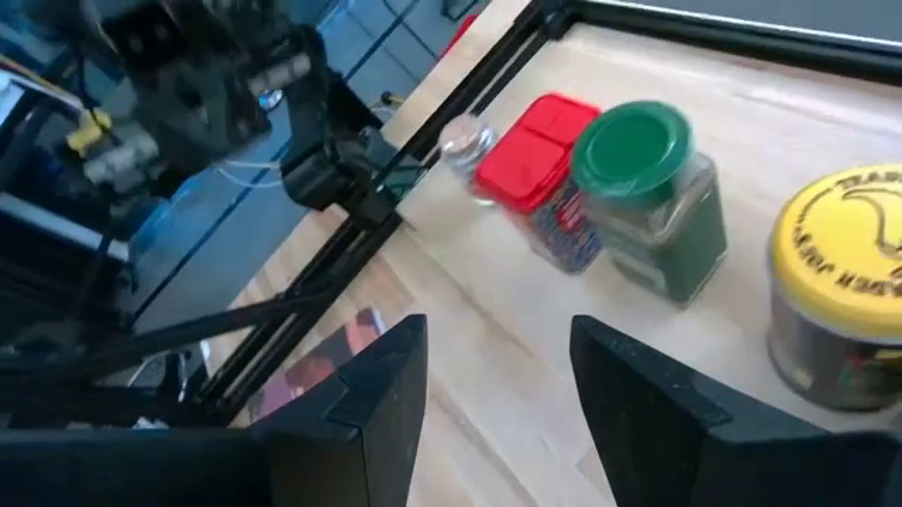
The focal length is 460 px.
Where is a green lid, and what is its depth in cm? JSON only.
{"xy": [634, 145], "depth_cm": 17.9}
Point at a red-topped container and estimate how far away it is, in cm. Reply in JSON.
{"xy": [522, 175], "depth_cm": 23.7}
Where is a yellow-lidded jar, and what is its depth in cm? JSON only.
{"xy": [837, 230], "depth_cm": 12.5}
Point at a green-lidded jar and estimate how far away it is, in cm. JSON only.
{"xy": [643, 175], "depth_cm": 17.2}
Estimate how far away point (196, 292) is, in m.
2.38
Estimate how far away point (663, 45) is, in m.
0.51
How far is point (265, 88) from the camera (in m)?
0.34
